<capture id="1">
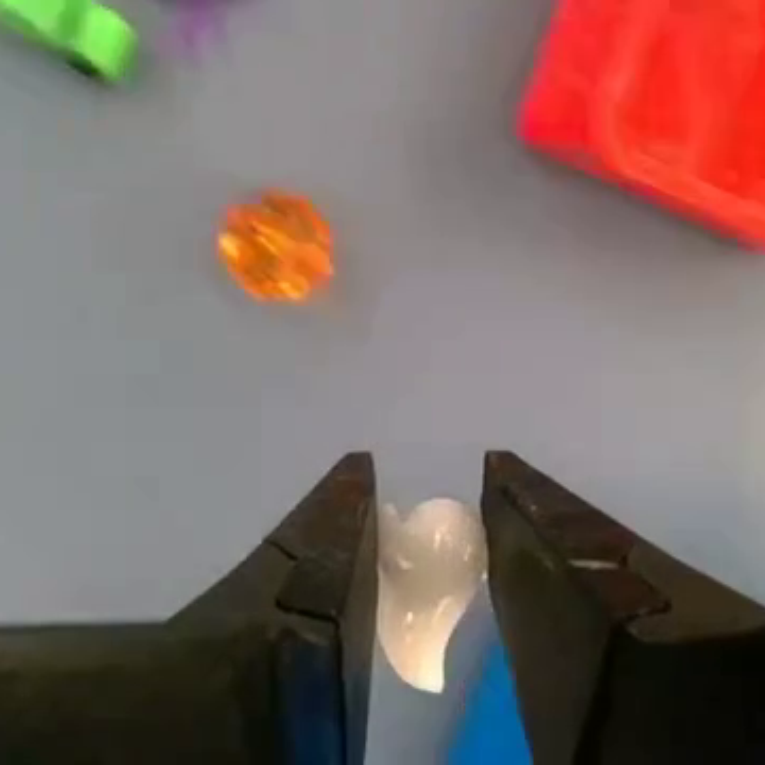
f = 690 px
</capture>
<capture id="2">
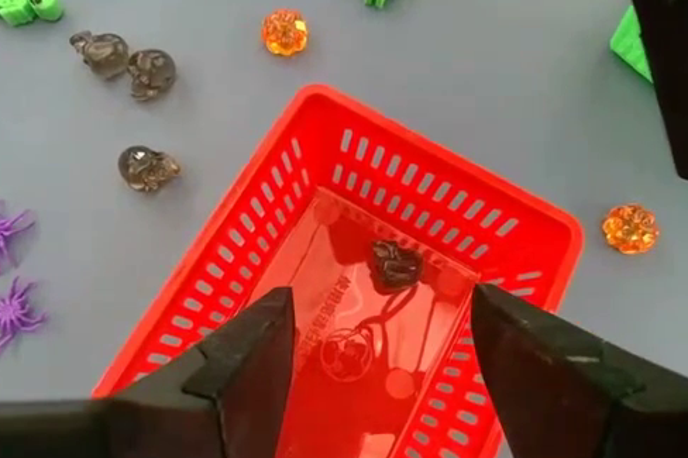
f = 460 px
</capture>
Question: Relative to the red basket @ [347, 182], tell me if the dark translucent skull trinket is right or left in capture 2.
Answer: Left

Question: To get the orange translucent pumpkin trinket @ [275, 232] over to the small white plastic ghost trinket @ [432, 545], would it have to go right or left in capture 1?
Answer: Right

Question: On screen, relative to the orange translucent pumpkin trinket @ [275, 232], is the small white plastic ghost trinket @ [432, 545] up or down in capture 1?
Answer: Down

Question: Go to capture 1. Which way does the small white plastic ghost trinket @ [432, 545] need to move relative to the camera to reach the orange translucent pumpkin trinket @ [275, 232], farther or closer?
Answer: Farther

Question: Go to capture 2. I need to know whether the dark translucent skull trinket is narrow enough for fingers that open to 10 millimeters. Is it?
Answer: No

